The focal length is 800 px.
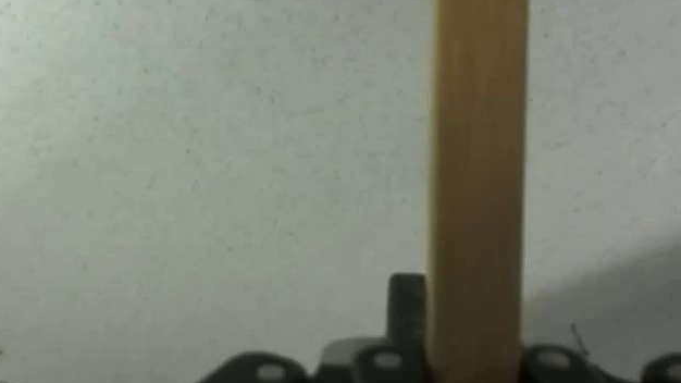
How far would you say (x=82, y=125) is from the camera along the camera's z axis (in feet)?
1.256

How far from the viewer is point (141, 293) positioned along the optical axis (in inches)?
19.55

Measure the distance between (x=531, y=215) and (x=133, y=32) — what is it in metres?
0.243

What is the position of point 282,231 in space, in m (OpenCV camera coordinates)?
(-0.034, 0.023, 0.457)

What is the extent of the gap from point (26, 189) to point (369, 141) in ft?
0.604

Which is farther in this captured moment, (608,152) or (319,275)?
(319,275)

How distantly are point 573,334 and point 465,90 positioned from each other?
1.508 ft

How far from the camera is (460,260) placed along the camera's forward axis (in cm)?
12.3

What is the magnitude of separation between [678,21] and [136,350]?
0.391 metres

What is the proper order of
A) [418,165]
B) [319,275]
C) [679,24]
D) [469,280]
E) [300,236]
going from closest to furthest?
1. [469,280]
2. [679,24]
3. [418,165]
4. [300,236]
5. [319,275]

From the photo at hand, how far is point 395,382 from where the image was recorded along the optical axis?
121 millimetres

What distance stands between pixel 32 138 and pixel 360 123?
16.3 cm

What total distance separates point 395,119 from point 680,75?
13.1 cm

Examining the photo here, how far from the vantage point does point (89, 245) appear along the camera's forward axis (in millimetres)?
456

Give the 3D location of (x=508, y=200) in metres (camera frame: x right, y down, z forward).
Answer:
(0.025, 0.001, 0.121)

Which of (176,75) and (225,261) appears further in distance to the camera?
(225,261)

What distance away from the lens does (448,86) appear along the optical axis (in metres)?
0.117

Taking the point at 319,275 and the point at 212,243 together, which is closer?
the point at 212,243

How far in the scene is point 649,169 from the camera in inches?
17.09

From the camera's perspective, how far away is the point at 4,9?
32.8 centimetres

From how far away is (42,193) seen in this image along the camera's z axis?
1.374ft

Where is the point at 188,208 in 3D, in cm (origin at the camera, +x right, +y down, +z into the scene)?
(-8.4, 0.9, 43.6)

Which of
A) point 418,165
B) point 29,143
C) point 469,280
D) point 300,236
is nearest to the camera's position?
point 469,280
